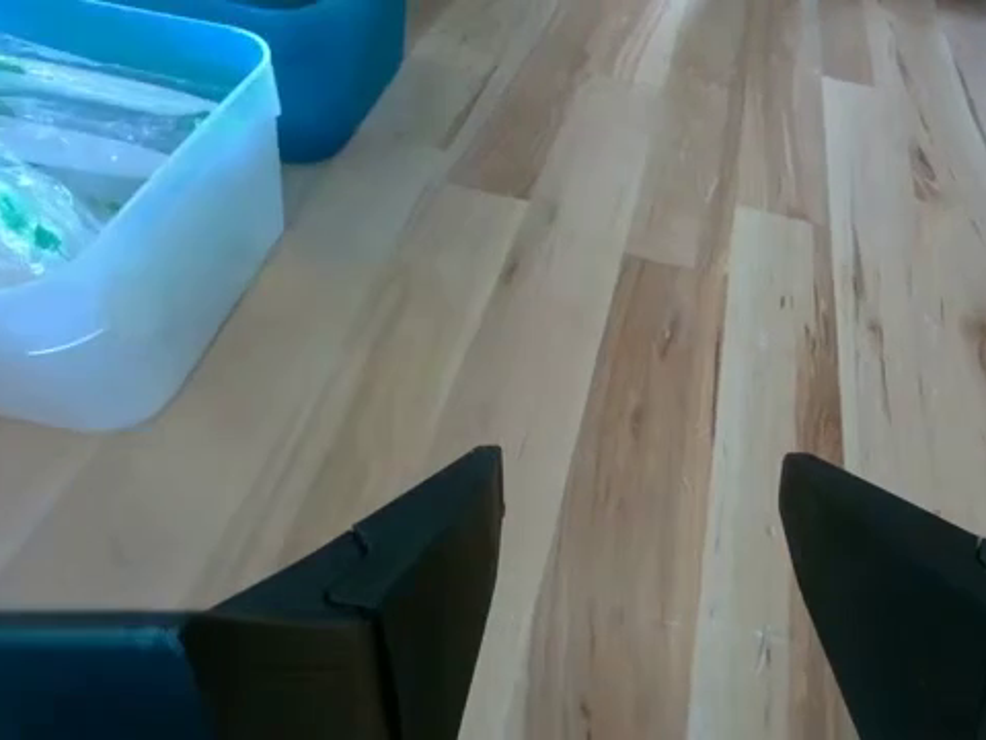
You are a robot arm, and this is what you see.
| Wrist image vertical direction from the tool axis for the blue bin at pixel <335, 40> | up |
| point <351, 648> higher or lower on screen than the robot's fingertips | lower |
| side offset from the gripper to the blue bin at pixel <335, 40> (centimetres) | 10.4 left |
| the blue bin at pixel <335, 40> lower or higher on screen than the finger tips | higher |
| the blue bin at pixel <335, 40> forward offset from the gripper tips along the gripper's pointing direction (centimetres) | 17.9 |
